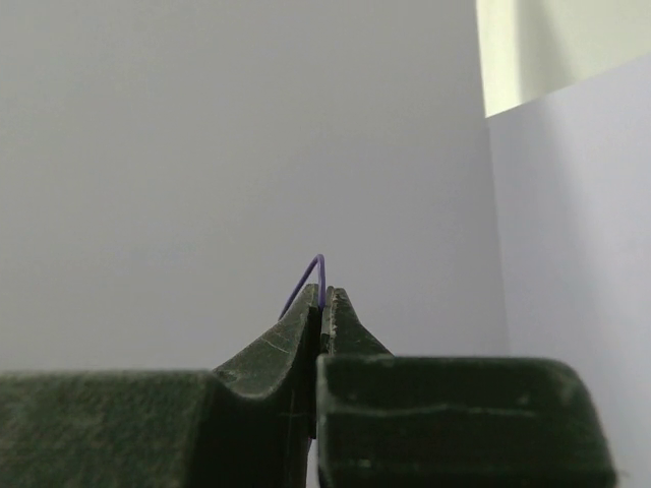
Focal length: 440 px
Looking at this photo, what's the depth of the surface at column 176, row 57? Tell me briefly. Approximately 66.1 centimetres.
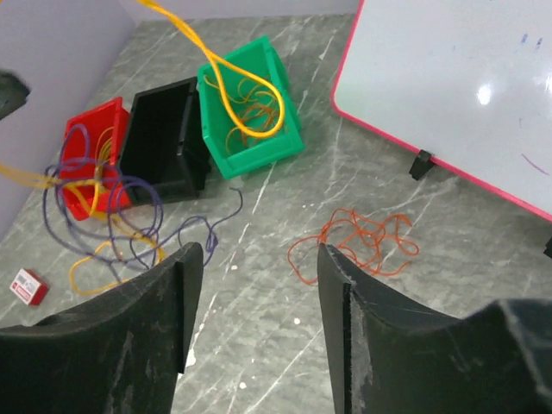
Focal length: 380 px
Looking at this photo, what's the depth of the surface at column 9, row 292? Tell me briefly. Approximately 64.3 centimetres.
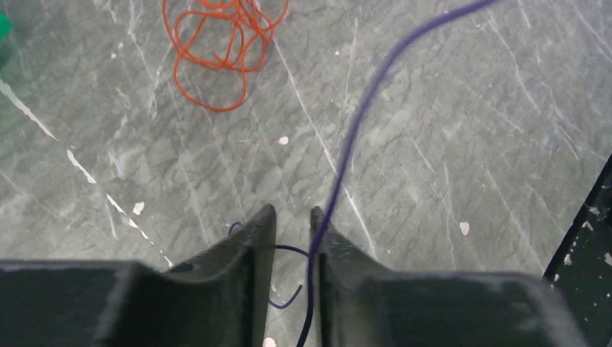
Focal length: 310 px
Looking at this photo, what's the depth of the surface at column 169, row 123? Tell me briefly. Approximately 22.9 centimetres.
